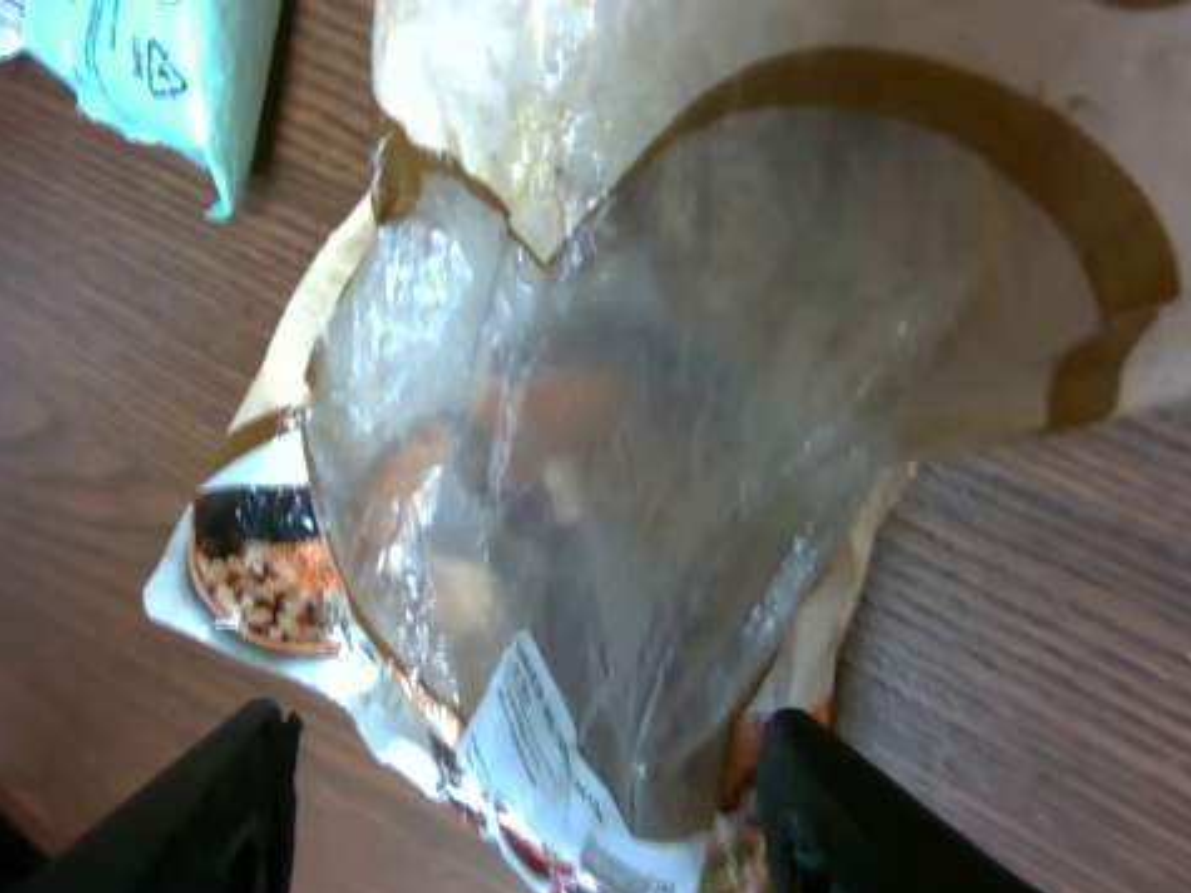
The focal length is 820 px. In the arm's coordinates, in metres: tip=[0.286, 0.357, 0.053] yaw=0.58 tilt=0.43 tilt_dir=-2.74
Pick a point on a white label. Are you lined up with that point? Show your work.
White label: pixel (537, 778)
Where the gripper would land: (691, 535)
Gap right in the image ≈ -0.011 m
Gap up in the image ≈ -0.026 m
Image right, in the arm's axes = (cos(yaw), sin(yaw)) = (cos(0.58), sin(0.58)) = (0.836, 0.548)
Image up, in the arm's axes = (-sin(yaw), cos(yaw)) = (-0.548, 0.836)
Move = gap right * image right + gap up * image up = -0.011 * (0.836, 0.548) + (-0.026) * (-0.548, 0.836) = (0.005, -0.028) m
Goal = tip + move = (0.286, 0.357) + (0.005, -0.028) = (0.291, 0.329) m
Length of the move = sqrt(0.005^2 + (-0.028)^2) = 0.028 m
Lined up (within 0.02 m)? 0.028 >= 0.02, so no
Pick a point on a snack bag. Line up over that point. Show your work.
Snack bag: pixel (164, 61)
Where the gripper would land: (691, 535)
Gap right in the image ≈ -0.089 m
Gap up in the image ≈ 0.080 m
Image right, in the arm's axes = (cos(yaw), sin(yaw)) = (cos(0.58), sin(0.58)) = (0.836, 0.548)
Image up, in the arm's axes = (-sin(yaw), cos(yaw)) = (-0.548, 0.836)
Move = gap right * image right + gap up * image up = -0.089 * (0.836, 0.548) + 0.080 * (-0.548, 0.836) = (-0.118, 0.018) m
Goal = tip + move = (0.286, 0.357) + (-0.118, 0.018) = (0.168, 0.375) m
Length of the move = sqrt((-0.118)^2 + 0.018^2) = 0.119 m
Already lined up (within 0.02 m)? 0.119 >= 0.02, so no
